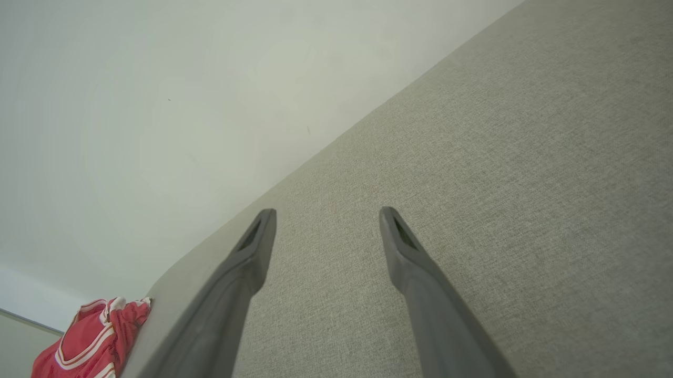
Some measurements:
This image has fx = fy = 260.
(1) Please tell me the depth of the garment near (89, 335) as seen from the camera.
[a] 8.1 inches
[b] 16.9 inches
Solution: b
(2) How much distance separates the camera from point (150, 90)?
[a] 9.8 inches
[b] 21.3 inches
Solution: b
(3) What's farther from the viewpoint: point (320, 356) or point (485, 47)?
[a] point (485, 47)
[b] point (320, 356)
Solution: a
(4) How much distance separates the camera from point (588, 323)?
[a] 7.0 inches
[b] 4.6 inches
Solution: b
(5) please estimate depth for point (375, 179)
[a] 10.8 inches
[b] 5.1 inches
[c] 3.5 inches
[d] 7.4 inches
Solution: a
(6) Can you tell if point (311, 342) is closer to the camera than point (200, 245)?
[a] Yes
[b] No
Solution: a
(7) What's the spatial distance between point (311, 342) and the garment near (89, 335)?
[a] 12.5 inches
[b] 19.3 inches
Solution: b
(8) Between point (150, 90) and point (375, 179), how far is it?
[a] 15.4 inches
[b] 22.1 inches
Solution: b
